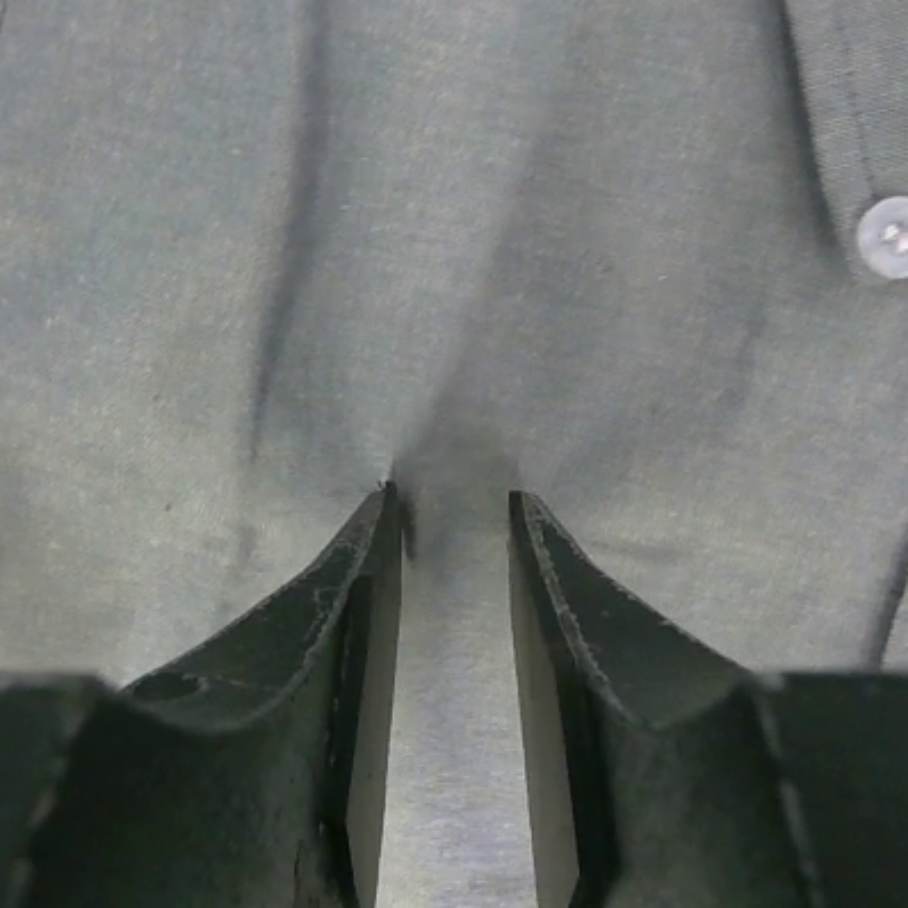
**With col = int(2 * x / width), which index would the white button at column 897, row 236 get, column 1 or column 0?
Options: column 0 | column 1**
column 1

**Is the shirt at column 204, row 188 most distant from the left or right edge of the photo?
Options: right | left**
right

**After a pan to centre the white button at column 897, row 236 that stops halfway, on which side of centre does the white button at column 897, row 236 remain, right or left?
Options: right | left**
right

